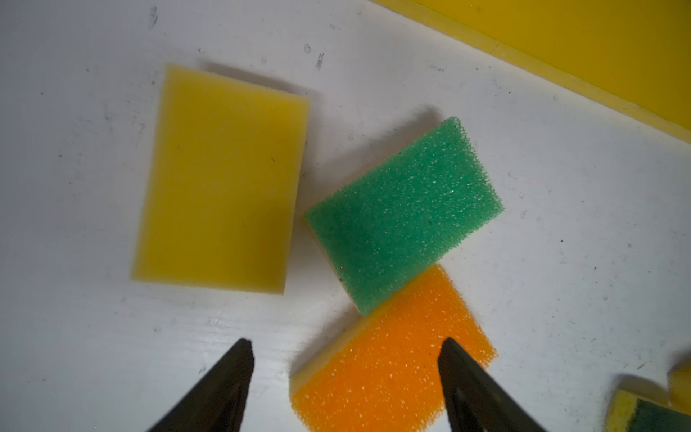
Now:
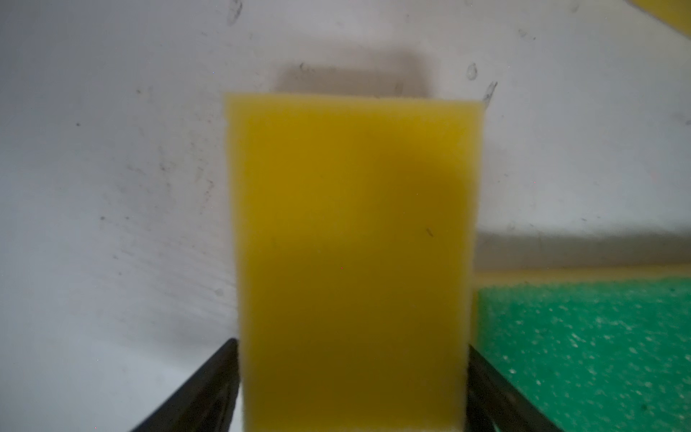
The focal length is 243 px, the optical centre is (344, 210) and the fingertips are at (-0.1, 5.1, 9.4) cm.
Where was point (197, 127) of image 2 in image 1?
[130, 90]
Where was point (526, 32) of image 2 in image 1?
[334, 26]
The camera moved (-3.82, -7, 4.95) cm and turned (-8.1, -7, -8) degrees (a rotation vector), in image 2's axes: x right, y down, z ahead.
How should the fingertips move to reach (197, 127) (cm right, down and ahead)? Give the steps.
Match in image 1: (130, 90)
Lens distortion: small, but non-square pixels can throw off triangulation
Depth ≈ 8.9 cm
Right of the camera ≈ -5.4 cm
Down from the camera ≈ -2.9 cm
From the fingertips = (right, down, depth) − fingertips = (-5.4, -2.9, 8.9) − (-0.1, 5.1, 9.4) = (-5.3, -8.0, -0.5) cm
Between the fingers? no
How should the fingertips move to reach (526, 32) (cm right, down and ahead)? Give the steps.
Match in image 1: (334, 26)
Lens distortion: small
Without the rotation = (334, 26) rotated by (8.1, 7, 8) degrees = (396, -34)
Disparity in x = 396 − 526 = -130 px
Pixels from centre = 396 − 344 = 52 px
Depth = (focal length × move right − pixels from centre × move ahead) / disparity = (243 × (-3.82) − 52 × 4.95) / (-130) = (-928.26 − 257.4) / (-130) = -1185.66 / (-130) = 9.1 cm
Right of the camera ≈ 6.8 cm
Down from the camera ≈ -6.2 cm
From the fingertips = (right, down, depth) − fingertips = (6.8, -6.2, 9.1) − (-0.1, 5.1, 9.4) = (6.9, -11.3, -0.3) cm
Between the fingers? no
